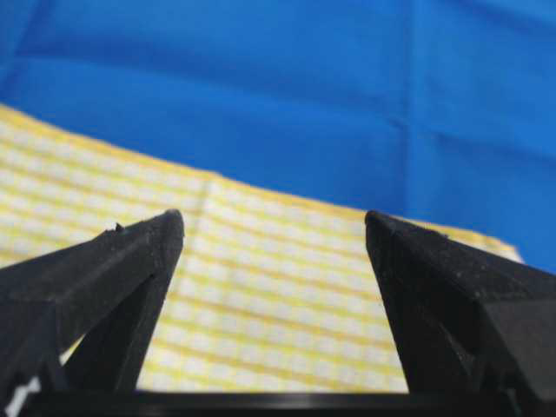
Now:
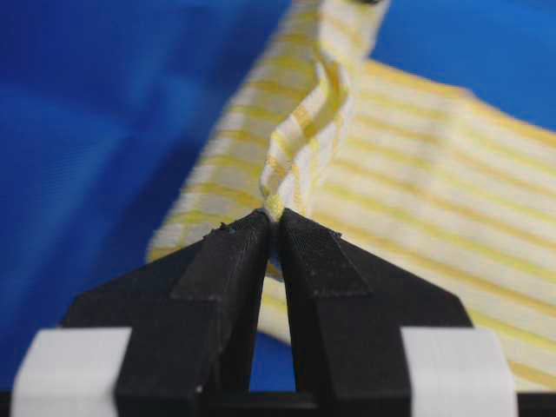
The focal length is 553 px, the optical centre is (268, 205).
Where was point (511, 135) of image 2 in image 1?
[253, 200]
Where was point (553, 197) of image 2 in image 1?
[284, 242]
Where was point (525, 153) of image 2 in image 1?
[263, 212]
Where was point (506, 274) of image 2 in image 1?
[249, 302]
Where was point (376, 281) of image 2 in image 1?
on the gripper
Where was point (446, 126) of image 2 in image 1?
[205, 200]
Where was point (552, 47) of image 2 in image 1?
[286, 129]
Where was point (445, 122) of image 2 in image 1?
[205, 197]
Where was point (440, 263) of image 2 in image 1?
[201, 302]
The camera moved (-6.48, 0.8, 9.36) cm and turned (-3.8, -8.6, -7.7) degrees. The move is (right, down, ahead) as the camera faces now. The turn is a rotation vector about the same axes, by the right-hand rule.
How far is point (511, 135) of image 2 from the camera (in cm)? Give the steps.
In image 1: (253, 200)
Lens distortion: small
Without the rotation = (253, 200) rotated by (3.8, 8.6, 7.7) degrees = (340, 167)
Parallax in x = 340 - 511 = -171 px
Pixels from centre = 340 - 268 = 72 px
Depth = (focal length * move right - pixels from centre * move ahead) / parallax = (553 * (-6.48) - 72 * 9.36) / (-171) = (-3583.44 - 673.92) / (-171) = -4257.36 / (-171) = 24.9 cm
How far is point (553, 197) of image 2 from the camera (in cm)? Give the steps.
In image 1: (284, 242)
Lens distortion: small
Without the rotation = (284, 242) rotated by (3.8, 8.6, 7.7) degrees = (365, 213)
Parallax in x = 365 - 553 = -188 px
Pixels from centre = 365 - 268 = 97 px
Depth = (focal length * move right - pixels from centre * move ahead) / parallax = (553 * (-6.48) - 97 * 9.36) / (-188) = (-3583.44 - 907.92) / (-188) = -4491.36 / (-188) = 23.9 cm
